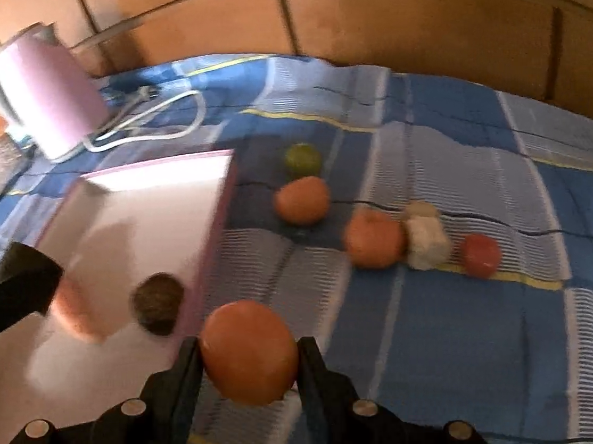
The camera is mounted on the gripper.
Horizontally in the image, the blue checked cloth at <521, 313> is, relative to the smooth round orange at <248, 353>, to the right.
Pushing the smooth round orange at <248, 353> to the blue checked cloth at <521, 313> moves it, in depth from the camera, farther
